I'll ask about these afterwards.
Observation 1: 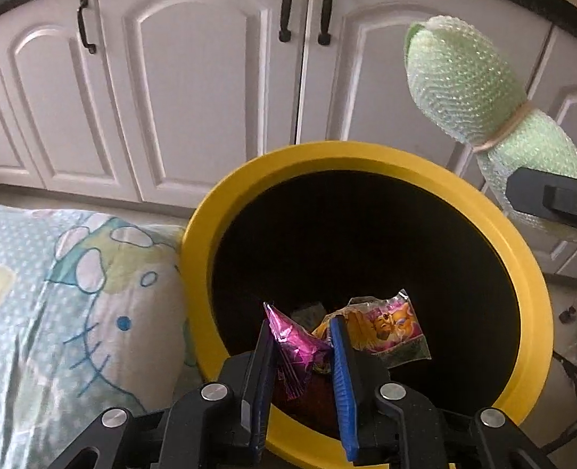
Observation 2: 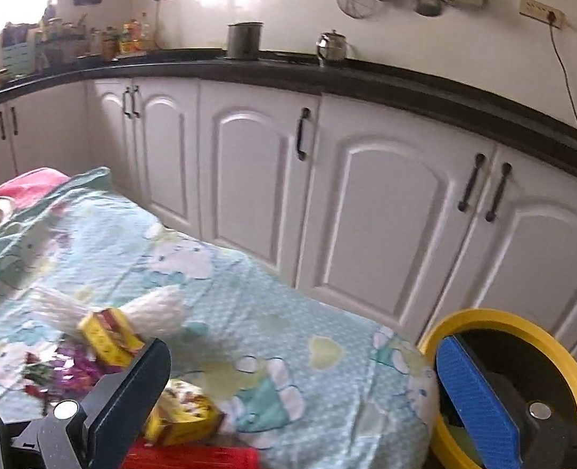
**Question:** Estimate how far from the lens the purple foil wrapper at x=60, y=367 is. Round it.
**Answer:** 15cm

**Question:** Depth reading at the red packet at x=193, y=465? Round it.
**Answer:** 14cm

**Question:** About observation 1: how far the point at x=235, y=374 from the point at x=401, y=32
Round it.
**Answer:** 52cm

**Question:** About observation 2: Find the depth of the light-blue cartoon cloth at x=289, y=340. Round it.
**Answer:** 27cm

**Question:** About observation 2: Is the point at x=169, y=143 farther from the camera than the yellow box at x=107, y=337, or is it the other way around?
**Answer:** The point at x=169, y=143

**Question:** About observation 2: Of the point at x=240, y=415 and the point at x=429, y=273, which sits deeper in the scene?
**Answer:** The point at x=429, y=273

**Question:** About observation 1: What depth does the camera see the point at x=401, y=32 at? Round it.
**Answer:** 42cm

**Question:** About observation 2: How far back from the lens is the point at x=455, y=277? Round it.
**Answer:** 68cm

